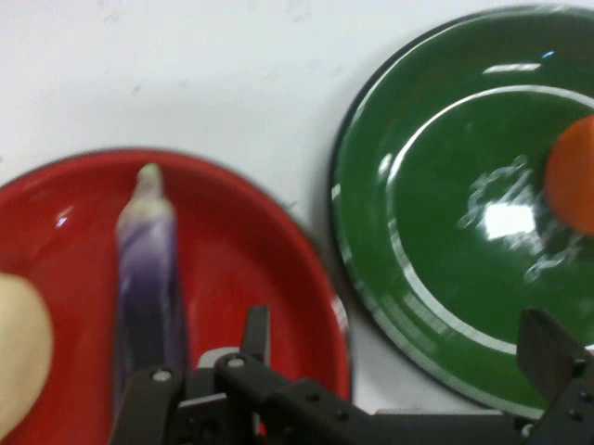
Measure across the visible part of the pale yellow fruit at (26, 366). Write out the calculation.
Physical size ≈ 6.6 cm
Edge pixels: (26, 280), (26, 414)
Size in the image = 414 - 280 = 134 px
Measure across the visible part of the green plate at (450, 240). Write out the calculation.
Physical size ≈ 19.8 cm
Edge pixels: (462, 19), (462, 392)
Size in the image = 392 - 19 = 373 px
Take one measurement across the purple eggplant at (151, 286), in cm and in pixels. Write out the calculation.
Physical size ≈ 2.9 cm
Edge pixels: (120, 286), (179, 286)
Size in the image = 179 - 120 = 59 px
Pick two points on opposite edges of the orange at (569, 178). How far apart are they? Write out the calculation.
Physical size ≈ 5.0 cm
Edge pixels: (569, 127), (569, 225)
Size in the image = 225 - 127 = 98 px
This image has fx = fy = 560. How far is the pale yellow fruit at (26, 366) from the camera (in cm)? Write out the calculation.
Distance = focal length · physical size / size in the image = 560 · 6.6 / 134 = 27.6 cm
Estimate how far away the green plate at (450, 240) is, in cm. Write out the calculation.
Distance = focal length · physical size / size in the image = 560 · 19.8 / 373 = 29.7 cm
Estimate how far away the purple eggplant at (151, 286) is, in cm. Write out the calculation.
Distance = focal length · physical size / size in the image = 560 · 2.9 / 59 = 27.5 cm
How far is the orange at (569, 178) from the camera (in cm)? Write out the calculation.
Distance = focal length · physical size / size in the image = 560 · 5.0 / 98 = 28.6 cm
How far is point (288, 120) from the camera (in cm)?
33.9
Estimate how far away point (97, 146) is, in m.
0.346
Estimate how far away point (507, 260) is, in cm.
29.7
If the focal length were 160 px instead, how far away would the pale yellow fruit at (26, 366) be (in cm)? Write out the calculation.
Distance = focal length · physical size / size in the image = 160 · 6.6 / 134 = 7.9 cm
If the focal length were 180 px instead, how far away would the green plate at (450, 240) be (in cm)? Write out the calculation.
Distance = focal length · physical size / size in the image = 180 · 19.8 / 373 = 9.6 cm
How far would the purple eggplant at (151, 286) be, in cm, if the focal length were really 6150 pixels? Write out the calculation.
Distance = focal length · physical size / size in the image = 6150 · 2.9 / 59 = 302.3 cm
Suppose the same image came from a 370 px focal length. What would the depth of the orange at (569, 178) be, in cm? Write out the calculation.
Distance = focal length · physical size / size in the image = 370 · 5.0 / 98 = 18.9 cm
